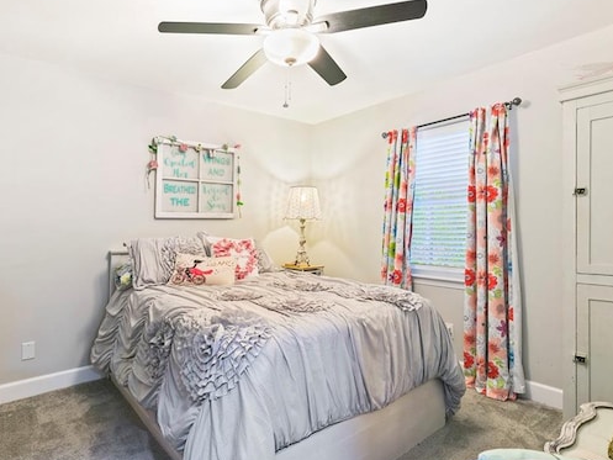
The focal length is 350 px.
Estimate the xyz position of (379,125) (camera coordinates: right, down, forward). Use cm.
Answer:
(70, -104, 355)

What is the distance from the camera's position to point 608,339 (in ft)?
6.32

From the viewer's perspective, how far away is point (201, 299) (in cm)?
205

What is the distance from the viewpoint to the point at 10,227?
2295mm

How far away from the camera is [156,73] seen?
268cm

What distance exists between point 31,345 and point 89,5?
2280mm

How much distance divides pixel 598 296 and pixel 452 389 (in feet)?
2.97

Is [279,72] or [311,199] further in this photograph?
[311,199]

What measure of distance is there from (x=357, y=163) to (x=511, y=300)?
186 cm

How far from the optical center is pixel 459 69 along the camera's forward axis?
2.84 meters

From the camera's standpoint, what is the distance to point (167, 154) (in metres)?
3.03

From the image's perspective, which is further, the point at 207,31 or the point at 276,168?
the point at 276,168

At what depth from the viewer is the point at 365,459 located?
1.71 metres

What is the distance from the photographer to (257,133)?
371 centimetres

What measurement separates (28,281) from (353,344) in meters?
2.32

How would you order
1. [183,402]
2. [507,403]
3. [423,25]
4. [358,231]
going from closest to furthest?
[183,402], [423,25], [507,403], [358,231]

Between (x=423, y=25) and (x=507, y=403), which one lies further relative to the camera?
(x=507, y=403)

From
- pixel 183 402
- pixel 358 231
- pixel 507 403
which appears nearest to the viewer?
pixel 183 402

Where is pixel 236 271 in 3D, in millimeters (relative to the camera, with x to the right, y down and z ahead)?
(-568, 332, 2771)

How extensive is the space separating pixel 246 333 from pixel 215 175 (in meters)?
2.26

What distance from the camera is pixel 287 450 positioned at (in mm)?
1415

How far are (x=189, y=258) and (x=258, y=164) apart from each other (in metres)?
1.49

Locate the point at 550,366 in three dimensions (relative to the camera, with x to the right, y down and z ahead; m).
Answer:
(1.64, 0.93, 2.57)
